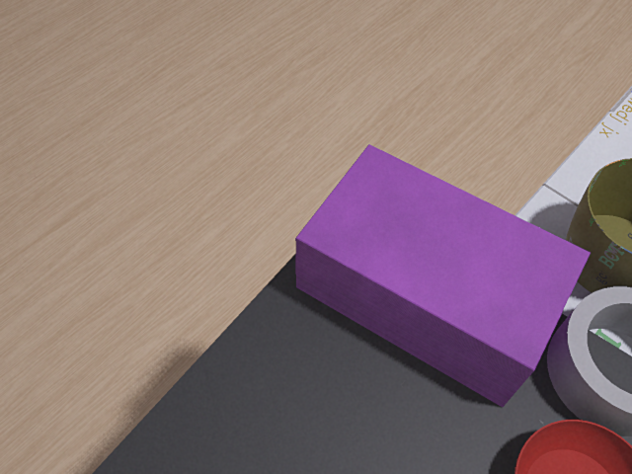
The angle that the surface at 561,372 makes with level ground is 90°.
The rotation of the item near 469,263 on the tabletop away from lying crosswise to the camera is 33°.
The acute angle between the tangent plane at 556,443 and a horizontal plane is 52°.
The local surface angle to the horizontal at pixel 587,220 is 88°.
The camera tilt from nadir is 32°.
